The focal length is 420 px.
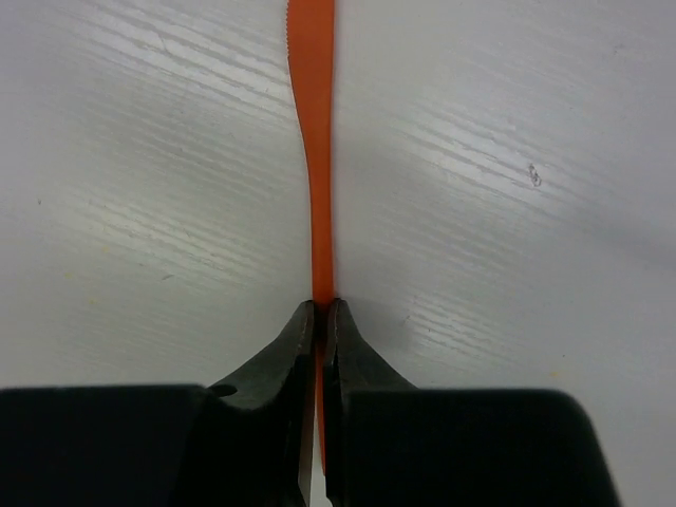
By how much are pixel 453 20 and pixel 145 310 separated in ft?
0.471

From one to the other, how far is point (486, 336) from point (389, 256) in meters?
0.047

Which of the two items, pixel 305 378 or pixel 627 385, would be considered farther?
pixel 627 385

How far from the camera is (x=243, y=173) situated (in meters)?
0.140

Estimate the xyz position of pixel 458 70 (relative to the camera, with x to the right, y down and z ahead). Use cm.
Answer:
(3.7, -5.9, 13.1)

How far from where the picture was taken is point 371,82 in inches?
5.22

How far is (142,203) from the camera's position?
14.4 centimetres

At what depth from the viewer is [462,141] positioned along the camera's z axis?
0.136m

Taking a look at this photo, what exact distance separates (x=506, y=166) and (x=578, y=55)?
39 mm

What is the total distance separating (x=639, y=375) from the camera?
0.503 ft

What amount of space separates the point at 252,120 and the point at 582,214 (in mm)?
114

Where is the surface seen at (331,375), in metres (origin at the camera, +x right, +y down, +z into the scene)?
(-0.002, 0.024, 0.083)

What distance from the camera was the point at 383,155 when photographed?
138 millimetres

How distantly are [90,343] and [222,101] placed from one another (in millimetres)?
104

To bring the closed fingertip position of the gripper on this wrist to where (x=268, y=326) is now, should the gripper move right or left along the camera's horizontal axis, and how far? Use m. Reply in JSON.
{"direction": "left", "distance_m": 0.021}

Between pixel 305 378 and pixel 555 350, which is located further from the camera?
pixel 555 350

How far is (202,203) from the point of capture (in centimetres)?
14.3

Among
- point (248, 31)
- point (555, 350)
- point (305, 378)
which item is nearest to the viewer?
point (305, 378)

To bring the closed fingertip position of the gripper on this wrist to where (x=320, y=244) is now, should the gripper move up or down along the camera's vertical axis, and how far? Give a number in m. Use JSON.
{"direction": "up", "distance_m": 0.023}

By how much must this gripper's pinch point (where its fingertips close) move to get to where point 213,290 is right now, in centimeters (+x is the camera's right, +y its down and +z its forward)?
(-4.0, -0.7, 0.2)

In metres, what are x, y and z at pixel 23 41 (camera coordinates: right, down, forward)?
(-0.101, -0.069, 0.132)

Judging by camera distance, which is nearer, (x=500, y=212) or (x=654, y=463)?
(x=500, y=212)

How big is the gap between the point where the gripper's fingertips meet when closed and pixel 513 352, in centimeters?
7.1

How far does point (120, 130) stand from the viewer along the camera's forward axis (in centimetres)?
13.8

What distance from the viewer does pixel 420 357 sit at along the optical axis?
155 mm

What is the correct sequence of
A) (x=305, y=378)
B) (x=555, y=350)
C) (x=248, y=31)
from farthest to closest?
(x=555, y=350) > (x=248, y=31) > (x=305, y=378)

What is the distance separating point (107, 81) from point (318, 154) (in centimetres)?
7.3
